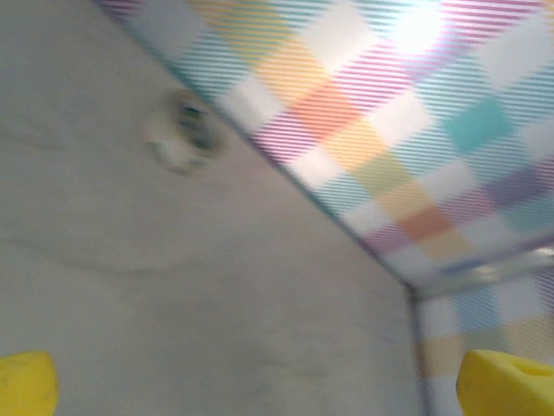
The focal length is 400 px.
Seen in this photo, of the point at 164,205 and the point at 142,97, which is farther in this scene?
the point at 142,97

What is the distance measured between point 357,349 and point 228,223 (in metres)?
0.326

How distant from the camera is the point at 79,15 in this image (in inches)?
19.51

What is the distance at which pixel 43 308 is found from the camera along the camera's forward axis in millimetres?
321

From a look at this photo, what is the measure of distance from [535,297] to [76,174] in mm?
891

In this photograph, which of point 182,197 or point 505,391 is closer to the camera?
point 505,391

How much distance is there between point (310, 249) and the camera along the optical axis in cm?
69.2

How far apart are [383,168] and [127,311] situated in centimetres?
52.6

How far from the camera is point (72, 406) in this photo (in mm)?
308

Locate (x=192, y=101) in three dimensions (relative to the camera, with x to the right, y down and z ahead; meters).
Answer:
(-0.113, -0.142, 0.531)

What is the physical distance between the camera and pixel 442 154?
71.1 cm

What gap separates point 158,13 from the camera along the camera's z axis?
0.563m

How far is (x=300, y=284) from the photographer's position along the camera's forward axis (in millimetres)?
629

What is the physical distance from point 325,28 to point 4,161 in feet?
1.430

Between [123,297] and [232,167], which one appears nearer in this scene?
[123,297]

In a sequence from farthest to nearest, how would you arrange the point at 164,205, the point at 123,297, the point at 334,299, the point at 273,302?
1. the point at 334,299
2. the point at 273,302
3. the point at 164,205
4. the point at 123,297

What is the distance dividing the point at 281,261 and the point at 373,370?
0.888 ft

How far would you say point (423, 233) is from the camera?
0.868 m

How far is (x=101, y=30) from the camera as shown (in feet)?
1.689

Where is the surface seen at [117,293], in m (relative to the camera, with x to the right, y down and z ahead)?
(-0.157, 0.084, 0.380)

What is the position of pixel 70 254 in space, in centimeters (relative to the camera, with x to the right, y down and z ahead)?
(-19.2, 4.4, 35.9)

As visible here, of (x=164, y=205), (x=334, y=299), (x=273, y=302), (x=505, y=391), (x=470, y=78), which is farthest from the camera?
(x=334, y=299)

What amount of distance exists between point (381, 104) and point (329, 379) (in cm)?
43.2
